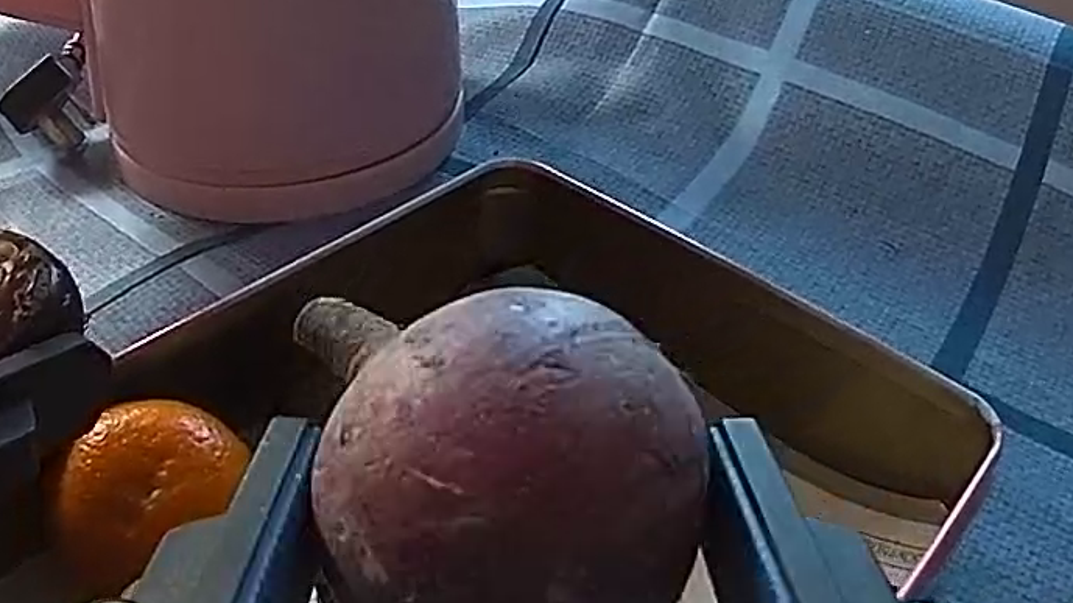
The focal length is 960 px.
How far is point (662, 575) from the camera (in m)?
0.09
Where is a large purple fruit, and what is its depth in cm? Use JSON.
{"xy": [508, 474], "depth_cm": 9.1}
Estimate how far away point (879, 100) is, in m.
0.33
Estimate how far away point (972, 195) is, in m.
0.31
